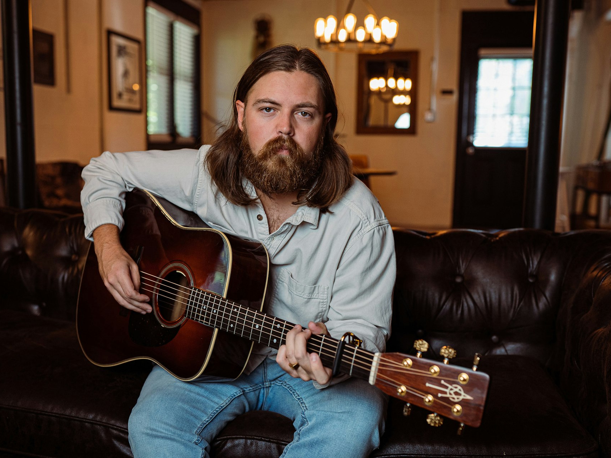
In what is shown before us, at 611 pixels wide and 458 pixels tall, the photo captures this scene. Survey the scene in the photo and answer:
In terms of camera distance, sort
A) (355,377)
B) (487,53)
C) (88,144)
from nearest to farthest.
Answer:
(355,377), (88,144), (487,53)

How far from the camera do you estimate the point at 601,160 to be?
622 cm

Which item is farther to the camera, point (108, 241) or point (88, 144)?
point (88, 144)

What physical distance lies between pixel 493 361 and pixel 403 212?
5.96m

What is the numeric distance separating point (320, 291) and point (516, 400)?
0.59 meters

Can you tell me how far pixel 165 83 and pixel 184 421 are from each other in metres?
5.82

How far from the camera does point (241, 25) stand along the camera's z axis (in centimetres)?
759

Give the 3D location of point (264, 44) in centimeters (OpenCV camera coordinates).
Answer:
(-53, -239, 739)

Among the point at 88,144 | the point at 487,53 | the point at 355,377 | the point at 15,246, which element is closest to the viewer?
the point at 355,377

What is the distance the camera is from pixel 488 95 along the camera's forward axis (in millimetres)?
7207

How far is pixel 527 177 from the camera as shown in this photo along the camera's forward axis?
2.33 metres

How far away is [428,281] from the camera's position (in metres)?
1.90

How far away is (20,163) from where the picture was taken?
102 inches

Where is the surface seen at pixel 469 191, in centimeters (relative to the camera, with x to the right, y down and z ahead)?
(210, -48, 736)

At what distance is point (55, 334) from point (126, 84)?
13.8 feet

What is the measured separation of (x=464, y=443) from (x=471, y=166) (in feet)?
20.8

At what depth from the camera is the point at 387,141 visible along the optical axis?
750cm

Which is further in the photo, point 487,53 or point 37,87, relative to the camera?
point 487,53

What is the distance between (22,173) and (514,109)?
615 centimetres

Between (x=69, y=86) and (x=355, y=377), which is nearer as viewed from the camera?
(x=355, y=377)

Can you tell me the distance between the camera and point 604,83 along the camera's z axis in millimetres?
6715

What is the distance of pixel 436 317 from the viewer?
6.19 feet

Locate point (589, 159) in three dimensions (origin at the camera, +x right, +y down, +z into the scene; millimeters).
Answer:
(3466, -850, 7047)
